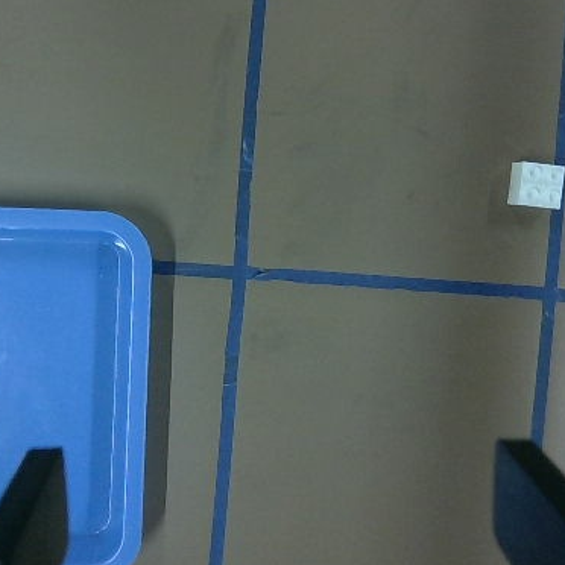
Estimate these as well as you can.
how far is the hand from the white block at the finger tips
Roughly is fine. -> 17 in
